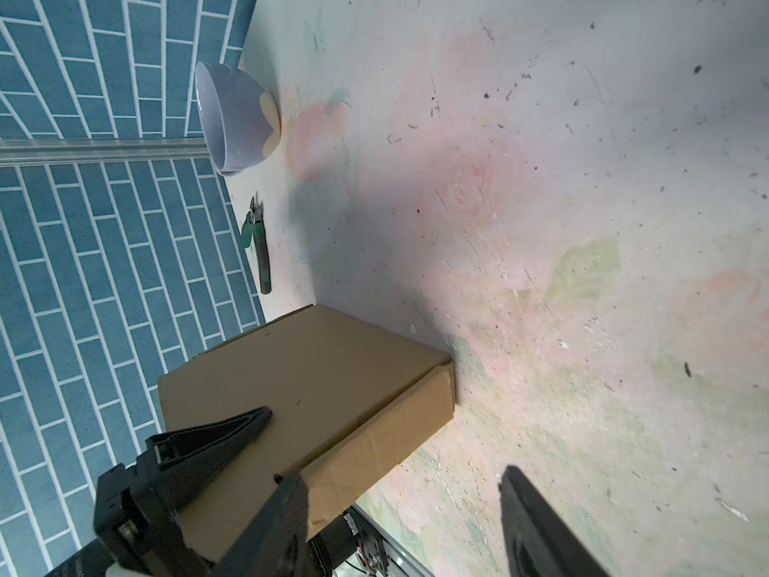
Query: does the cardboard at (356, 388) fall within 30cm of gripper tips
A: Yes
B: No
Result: A
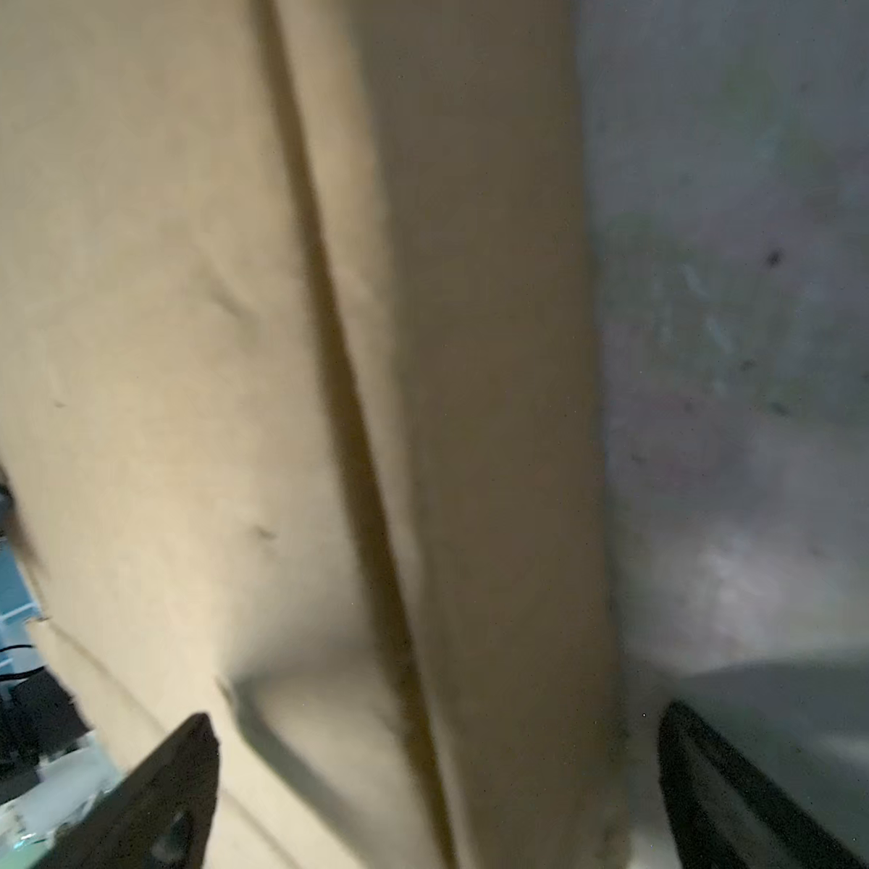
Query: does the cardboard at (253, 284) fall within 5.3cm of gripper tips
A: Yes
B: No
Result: B
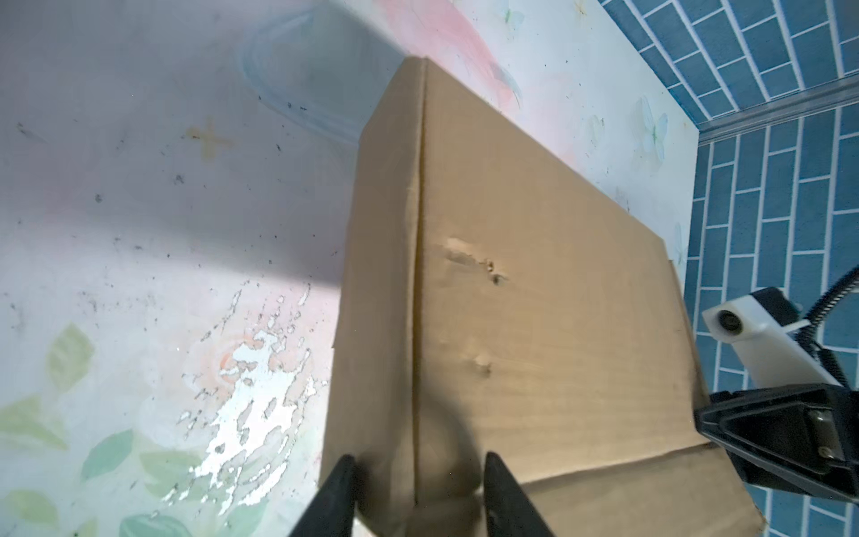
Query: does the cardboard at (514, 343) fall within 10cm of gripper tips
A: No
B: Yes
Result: B
